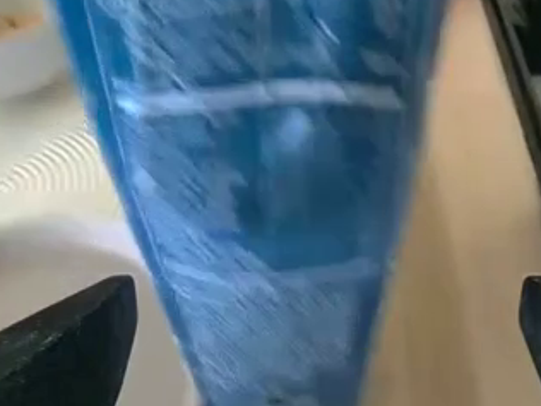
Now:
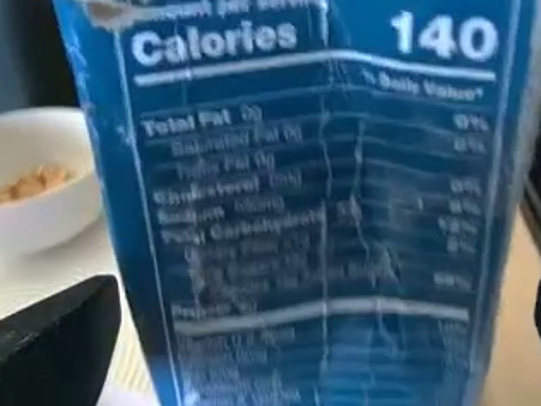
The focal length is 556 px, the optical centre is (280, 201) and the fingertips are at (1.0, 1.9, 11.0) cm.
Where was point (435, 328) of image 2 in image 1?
[370, 114]
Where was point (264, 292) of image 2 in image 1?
[203, 69]
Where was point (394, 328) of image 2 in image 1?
[330, 117]
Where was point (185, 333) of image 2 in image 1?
[130, 111]
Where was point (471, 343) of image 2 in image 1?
[401, 126]
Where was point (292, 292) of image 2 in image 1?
[231, 72]
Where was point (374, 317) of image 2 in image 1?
[310, 102]
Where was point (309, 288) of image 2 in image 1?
[246, 68]
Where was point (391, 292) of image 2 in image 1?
[325, 73]
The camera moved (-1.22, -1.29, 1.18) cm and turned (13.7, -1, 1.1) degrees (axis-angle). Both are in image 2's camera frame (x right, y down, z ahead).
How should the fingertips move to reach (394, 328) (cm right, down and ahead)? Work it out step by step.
Same point in image 1: (330, 117)
Lens distortion: small
Corrected for the turn = (330, 117) rotated by (-13.7, 1, -1.1) degrees = (339, 250)
Parallax in y = 250 - 328 = -78 px
Pixels from centre = 250 - 201 = 49 px
Depth = (focal length * move down - pixels from centre * move ahead) / parallax = (556 * (-1.29) - 49 * 1.18) / (-78) = (-717.24 - 57.82) / (-78) = -775.06 / (-78) = 9.9 cm
Right of the camera = (x - centre x) * depth / focal length = (394 - 280) * 9.9 / 556 = 2.0 cm
Down from the camera = (y - centre y) * depth / focal length = (328 - 201) * 9.9 / 556 = 2.3 cm
Offset = (right, down, depth) - fingertips = (2.0, 2.3, 9.9) - (1.0, 1.9, 11.0) = (1.0, 0.4, -1.1) cm
Between the fingers? yes
